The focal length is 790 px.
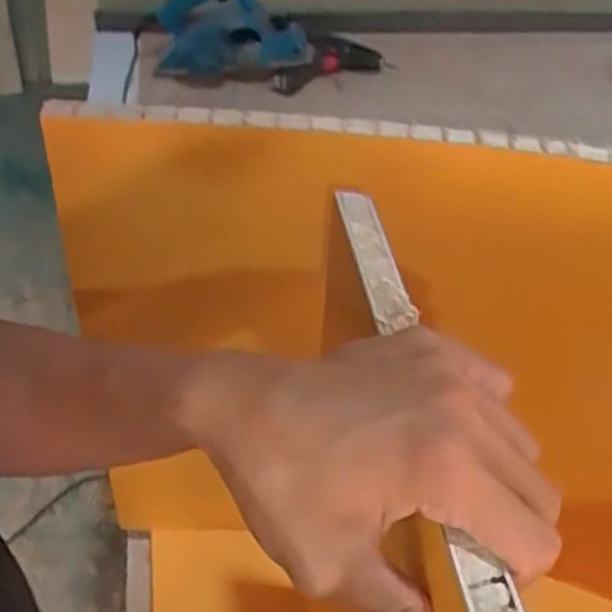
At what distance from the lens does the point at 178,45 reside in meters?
1.434

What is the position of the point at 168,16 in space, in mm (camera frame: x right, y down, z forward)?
(-253, -532, 1461)

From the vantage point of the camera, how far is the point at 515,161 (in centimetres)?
45.0

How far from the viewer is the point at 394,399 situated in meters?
0.274

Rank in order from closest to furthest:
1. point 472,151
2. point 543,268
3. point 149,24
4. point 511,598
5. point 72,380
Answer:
point 511,598, point 72,380, point 472,151, point 543,268, point 149,24

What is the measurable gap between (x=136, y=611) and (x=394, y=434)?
1.705 feet

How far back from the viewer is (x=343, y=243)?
39.1cm

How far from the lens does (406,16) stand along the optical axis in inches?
64.35

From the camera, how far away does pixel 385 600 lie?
28.2 cm

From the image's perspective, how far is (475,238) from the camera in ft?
1.694

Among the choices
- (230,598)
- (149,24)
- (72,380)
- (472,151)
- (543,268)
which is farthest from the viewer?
(149,24)

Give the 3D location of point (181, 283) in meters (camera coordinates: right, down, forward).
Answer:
(-0.082, -0.015, 0.522)

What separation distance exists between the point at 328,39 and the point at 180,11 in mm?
281

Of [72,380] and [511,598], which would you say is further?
[72,380]

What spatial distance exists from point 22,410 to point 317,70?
1.214 meters

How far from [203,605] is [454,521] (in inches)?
19.10

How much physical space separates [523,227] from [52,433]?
30.7cm

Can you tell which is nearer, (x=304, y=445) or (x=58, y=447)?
(x=304, y=445)

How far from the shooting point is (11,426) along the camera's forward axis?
383 mm

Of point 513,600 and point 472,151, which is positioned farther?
point 472,151

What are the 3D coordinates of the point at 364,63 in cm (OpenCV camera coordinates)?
(11.0, -45.8, 149.2)

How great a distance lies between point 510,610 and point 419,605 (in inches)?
1.67

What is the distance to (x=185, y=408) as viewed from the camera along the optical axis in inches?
11.59
